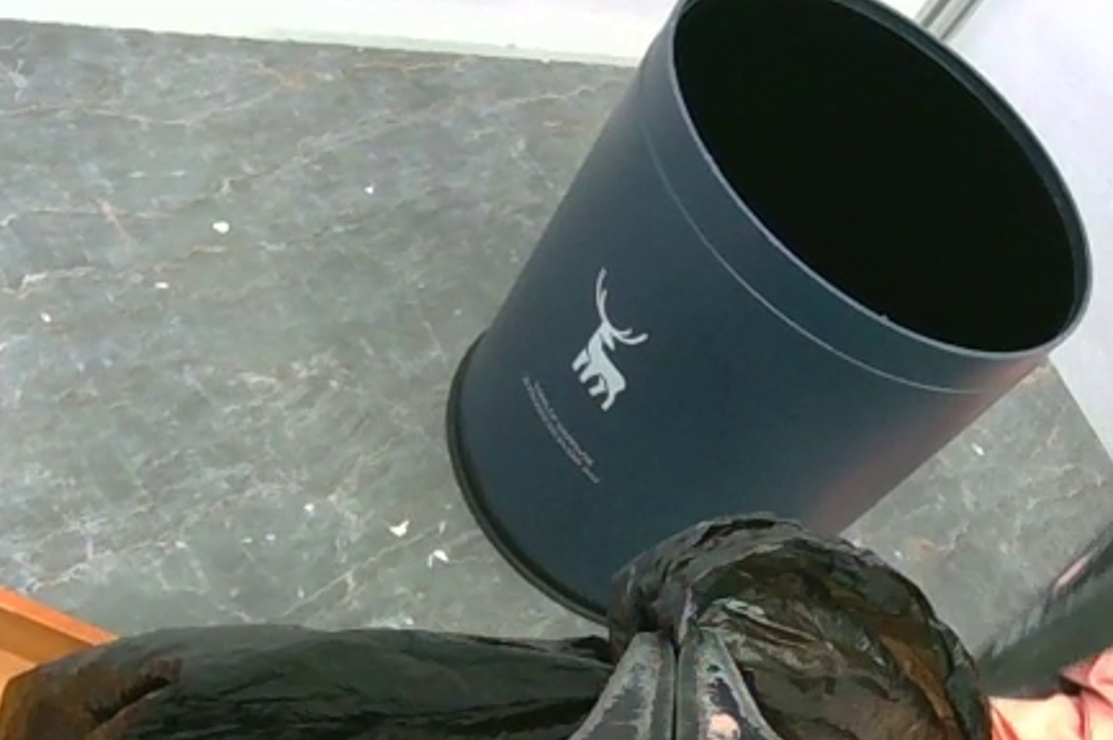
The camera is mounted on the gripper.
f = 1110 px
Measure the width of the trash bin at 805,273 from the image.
From the image, the width of the trash bin at 805,273 is estimated at 19.8cm.
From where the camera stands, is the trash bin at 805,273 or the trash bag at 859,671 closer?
Of the trash bin at 805,273 and the trash bag at 859,671, the one in front from the camera's view is the trash bag.
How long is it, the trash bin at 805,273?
The estimate for the length of the trash bin at 805,273 is 34.1cm.
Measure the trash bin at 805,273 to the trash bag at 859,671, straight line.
Going straight from the trash bin at 805,273 to the trash bag at 859,671 covers 25.8cm.
